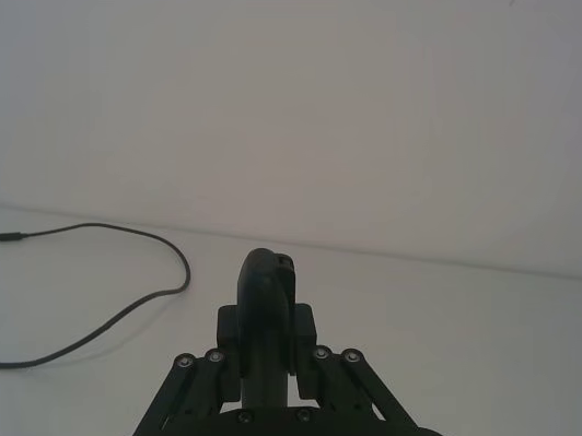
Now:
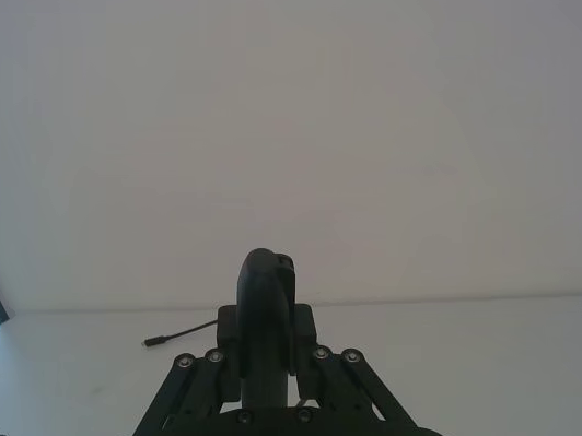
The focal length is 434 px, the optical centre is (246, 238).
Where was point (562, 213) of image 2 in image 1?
[416, 184]
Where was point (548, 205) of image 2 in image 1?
[407, 174]
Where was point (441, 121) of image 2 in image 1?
[335, 70]
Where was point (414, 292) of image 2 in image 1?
[278, 234]
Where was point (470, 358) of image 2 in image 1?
[309, 296]
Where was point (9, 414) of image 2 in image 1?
out of view
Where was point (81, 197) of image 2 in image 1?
out of view
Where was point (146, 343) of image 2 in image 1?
out of view
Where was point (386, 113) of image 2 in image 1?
[288, 48]
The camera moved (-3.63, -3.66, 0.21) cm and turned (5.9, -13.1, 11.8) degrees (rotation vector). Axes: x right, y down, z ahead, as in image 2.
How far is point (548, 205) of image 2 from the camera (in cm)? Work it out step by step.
Same point in image 1: (407, 174)
Lens distortion: small
With the camera's turn undone = (407, 174) rotated by (-5.9, 13.1, -11.8) degrees = (514, 169)
Disparity in y = 169 - 205 = -36 px
Pixels from centre = 169 - 238 = -69 px
Depth = (focal length * move down - pixels from centre * move ahead) / disparity = (434 * (-3.66) - (-69) * 0.21) / (-36) = (-1588.44 - (-14.49)) / (-36) = -1573.95 / (-36) = 43.7 cm
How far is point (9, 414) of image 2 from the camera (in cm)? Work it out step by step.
Same point in image 1: out of view, so can't triangulate
Depth: about 54.4 cm
